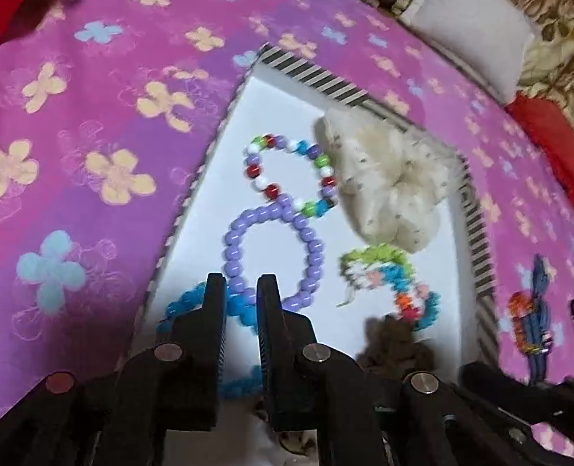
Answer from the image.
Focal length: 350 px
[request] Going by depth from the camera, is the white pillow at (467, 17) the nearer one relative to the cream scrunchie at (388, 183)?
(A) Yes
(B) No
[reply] B
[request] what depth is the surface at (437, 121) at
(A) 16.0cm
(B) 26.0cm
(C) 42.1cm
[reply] C
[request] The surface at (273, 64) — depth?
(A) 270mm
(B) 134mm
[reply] A
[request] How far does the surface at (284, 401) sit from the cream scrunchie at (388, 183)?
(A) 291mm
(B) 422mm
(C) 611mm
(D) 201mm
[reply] D
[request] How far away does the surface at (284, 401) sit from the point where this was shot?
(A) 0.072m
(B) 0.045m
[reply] A
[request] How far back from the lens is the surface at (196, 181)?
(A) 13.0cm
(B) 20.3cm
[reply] B
